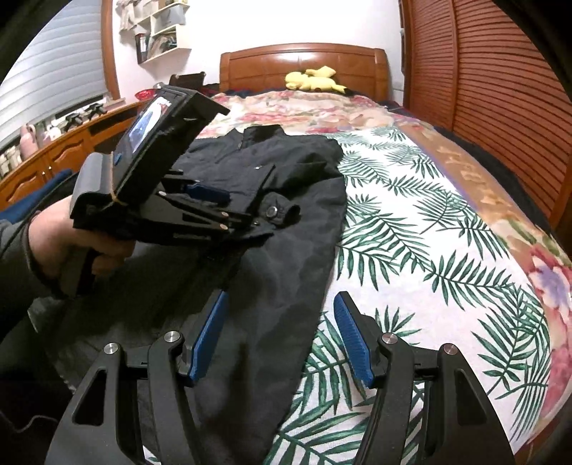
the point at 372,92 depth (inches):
54
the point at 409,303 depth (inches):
6
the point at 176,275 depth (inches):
7
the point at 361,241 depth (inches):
9
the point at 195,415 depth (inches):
4
